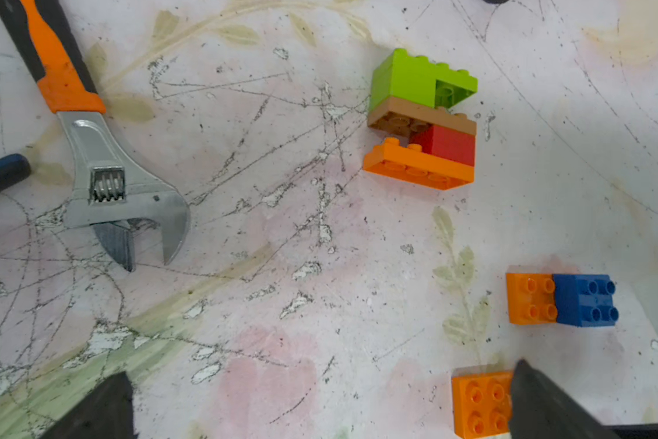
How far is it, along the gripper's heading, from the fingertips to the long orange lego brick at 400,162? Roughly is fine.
About 6 in, forward only.
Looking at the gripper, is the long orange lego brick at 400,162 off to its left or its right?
The long orange lego brick at 400,162? right.
